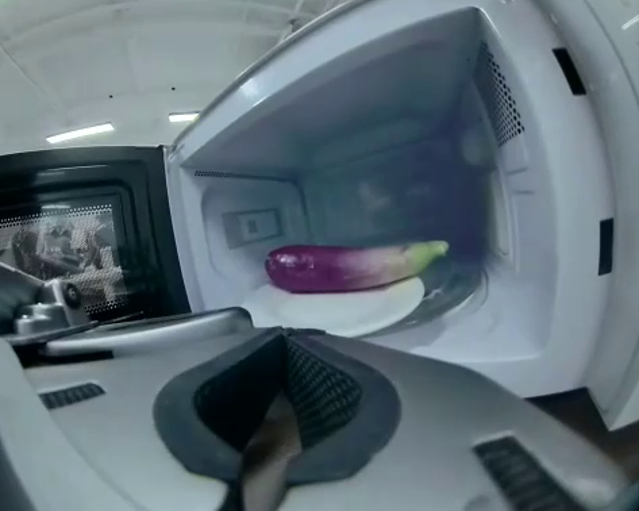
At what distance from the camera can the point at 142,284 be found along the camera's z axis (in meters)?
0.162

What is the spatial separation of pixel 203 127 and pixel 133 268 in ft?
0.518

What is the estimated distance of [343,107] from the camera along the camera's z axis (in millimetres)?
148

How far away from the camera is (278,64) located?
95 millimetres

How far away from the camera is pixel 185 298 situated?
0.631 ft

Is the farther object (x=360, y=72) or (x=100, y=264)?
(x=100, y=264)

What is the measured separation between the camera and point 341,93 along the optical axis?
12.2 cm

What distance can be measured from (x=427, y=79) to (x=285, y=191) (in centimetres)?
28.4

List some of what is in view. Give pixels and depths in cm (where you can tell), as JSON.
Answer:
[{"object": "round white plate", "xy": [351, 311]}, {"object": "glossy purple eggplant", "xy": [345, 265], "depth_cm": 16.6}]

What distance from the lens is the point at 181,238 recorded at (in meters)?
0.187

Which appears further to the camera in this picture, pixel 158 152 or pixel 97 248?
pixel 158 152

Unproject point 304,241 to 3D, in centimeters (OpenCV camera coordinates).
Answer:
(-2.9, -2.7, 40.0)

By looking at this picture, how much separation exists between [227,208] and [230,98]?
16.1cm

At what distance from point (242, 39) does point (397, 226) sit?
127.74 inches

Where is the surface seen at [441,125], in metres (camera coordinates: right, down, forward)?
(0.161, -0.156, 0.214)

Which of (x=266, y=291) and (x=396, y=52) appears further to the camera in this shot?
(x=266, y=291)

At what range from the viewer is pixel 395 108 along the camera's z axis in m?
0.169

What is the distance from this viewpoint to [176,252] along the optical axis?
184 millimetres
